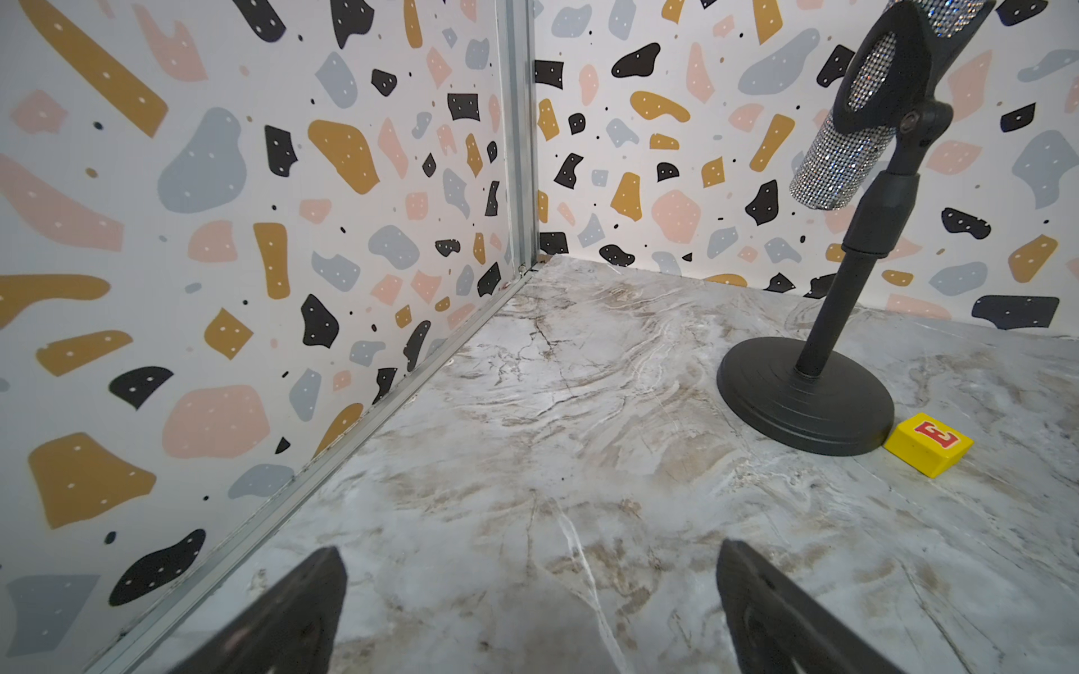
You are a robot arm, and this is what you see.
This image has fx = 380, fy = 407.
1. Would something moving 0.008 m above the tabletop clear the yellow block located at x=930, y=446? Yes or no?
No.
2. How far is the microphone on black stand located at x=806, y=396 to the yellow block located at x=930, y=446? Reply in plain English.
The yellow block located at x=930, y=446 lies at a distance from the microphone on black stand located at x=806, y=396 of about 0.067 m.
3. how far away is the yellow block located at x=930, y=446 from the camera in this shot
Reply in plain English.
The distance between the lens and the yellow block located at x=930, y=446 is 0.233 m.
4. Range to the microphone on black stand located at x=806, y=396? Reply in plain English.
The distance between the lens and the microphone on black stand located at x=806, y=396 is 0.271 m.
